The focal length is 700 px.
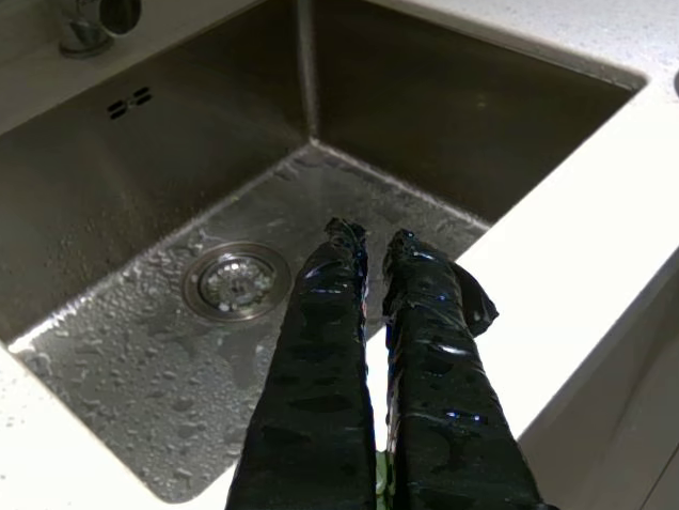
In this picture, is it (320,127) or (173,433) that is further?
(320,127)

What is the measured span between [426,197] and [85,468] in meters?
0.54

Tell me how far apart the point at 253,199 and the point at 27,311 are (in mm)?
278

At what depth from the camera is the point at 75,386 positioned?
652mm

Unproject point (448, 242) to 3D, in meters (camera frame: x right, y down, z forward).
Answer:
(0.117, -0.012, 0.751)

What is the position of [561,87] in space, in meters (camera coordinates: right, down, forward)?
(0.194, -0.145, 0.633)

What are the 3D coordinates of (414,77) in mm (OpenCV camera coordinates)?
(77, -179, 732)

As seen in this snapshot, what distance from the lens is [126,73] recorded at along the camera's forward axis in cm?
64.5

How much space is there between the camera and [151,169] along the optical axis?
713mm

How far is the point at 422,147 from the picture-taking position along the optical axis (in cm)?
77.2

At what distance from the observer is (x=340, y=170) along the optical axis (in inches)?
32.59

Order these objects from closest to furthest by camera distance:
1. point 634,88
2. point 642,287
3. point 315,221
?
point 642,287
point 634,88
point 315,221

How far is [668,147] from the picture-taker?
1.639 ft

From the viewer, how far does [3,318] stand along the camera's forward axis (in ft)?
2.13

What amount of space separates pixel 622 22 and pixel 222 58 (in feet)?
1.23

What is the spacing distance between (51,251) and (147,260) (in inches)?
4.46

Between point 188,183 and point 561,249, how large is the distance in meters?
0.45

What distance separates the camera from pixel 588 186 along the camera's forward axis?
47.2 cm

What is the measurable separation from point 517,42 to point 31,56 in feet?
1.45

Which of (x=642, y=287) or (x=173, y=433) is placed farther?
(x=173, y=433)

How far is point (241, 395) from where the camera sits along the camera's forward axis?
2.089ft

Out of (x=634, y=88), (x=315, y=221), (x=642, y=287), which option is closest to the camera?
(x=642, y=287)

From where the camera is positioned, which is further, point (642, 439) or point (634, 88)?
point (642, 439)
